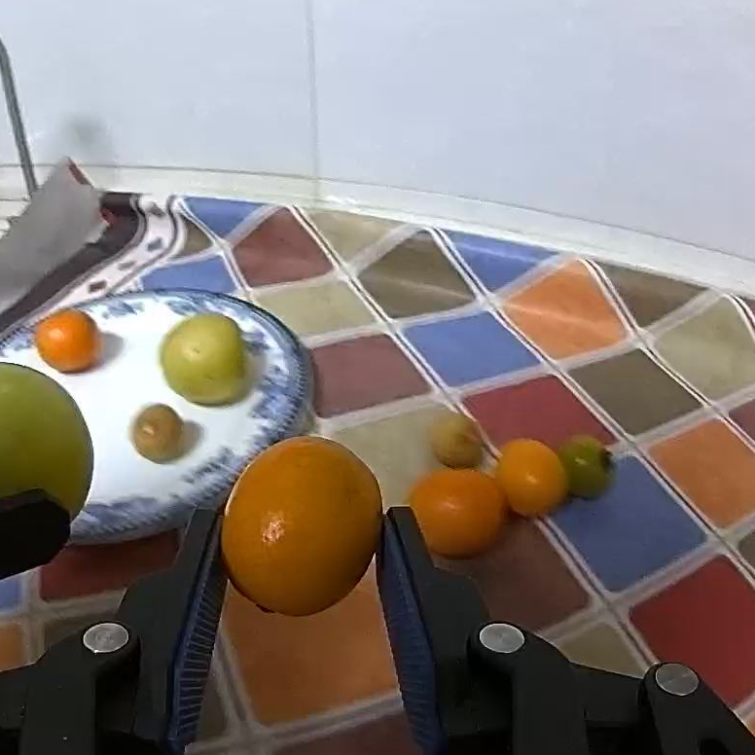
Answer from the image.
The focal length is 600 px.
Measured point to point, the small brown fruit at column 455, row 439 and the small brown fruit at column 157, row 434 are 0.14 metres apart.
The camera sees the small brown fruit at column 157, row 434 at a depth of 0.29 metres.
